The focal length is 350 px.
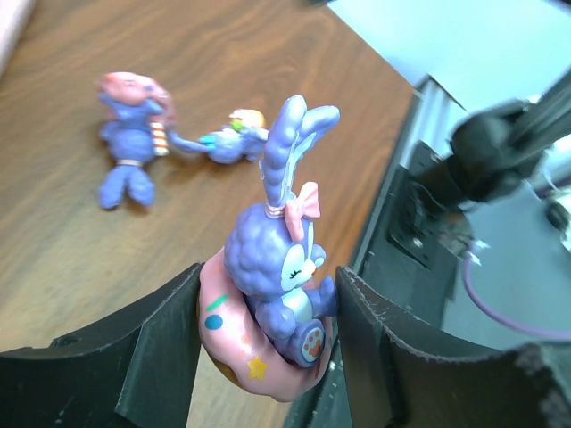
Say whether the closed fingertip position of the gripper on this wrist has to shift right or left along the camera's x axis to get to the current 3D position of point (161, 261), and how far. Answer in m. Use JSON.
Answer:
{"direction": "left", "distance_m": 0.090}

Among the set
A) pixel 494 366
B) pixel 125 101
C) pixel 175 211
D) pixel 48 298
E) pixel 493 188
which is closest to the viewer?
pixel 494 366

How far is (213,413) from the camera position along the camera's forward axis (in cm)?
23.9

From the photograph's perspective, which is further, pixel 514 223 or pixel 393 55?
pixel 393 55

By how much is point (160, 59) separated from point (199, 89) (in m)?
0.047

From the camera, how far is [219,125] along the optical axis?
1.136ft

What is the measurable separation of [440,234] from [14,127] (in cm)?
44.7

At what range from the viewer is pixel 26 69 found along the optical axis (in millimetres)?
271

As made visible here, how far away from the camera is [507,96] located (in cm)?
60.8

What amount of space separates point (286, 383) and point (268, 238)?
50mm

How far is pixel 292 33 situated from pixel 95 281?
0.405 m

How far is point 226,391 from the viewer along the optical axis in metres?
0.249

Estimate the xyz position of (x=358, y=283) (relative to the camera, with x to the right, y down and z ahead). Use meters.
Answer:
(0.023, 0.023, 0.120)

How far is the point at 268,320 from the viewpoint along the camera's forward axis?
10.8 cm

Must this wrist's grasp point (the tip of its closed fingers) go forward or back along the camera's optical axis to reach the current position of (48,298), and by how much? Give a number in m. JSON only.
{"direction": "forward", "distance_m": 0.070}

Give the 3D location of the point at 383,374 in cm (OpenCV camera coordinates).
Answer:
(2.1, 3.6, 7.8)

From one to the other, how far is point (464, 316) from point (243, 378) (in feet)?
1.233

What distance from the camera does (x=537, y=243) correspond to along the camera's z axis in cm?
57.4

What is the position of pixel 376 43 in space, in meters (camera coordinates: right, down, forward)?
(0.154, -0.312, 0.621)

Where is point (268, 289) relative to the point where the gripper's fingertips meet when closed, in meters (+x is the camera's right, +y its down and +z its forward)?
(0.001, -0.002, -0.043)

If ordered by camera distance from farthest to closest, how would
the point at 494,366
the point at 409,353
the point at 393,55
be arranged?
1. the point at 393,55
2. the point at 409,353
3. the point at 494,366

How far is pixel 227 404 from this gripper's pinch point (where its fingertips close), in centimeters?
15.2

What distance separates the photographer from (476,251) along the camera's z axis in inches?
18.70

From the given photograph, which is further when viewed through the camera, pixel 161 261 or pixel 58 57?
pixel 58 57

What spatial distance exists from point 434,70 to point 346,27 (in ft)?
0.597

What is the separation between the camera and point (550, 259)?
0.573 m

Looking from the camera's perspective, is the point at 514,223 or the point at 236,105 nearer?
the point at 236,105
